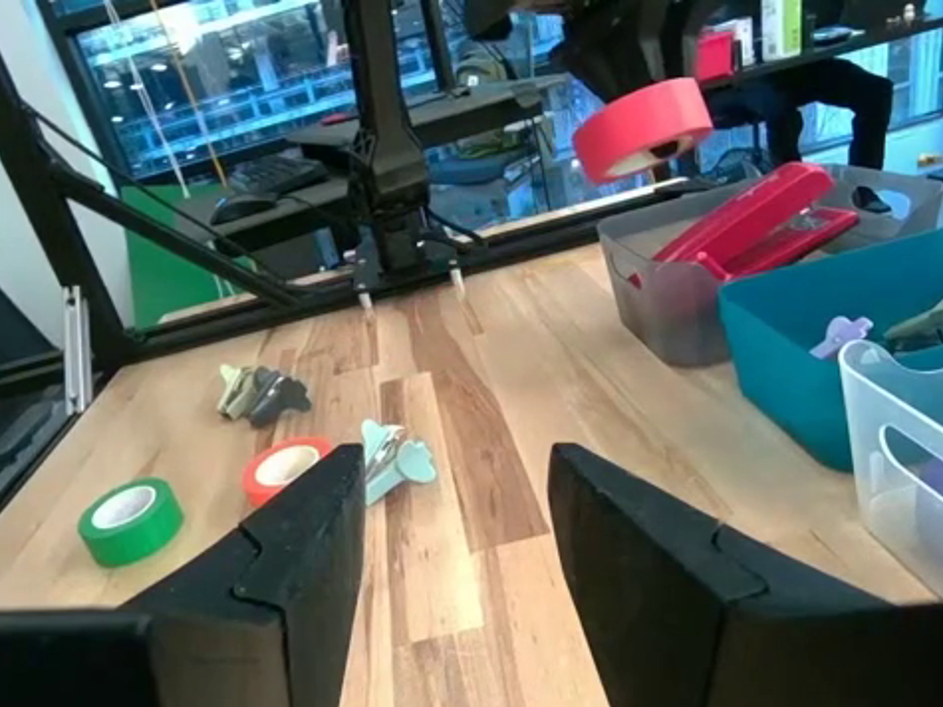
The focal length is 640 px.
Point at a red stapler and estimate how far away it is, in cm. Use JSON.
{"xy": [765, 229], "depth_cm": 47.5}
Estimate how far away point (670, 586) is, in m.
0.067
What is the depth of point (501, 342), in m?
0.564
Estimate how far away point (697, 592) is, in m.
0.062
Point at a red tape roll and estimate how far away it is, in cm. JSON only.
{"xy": [652, 120], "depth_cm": 29.4}
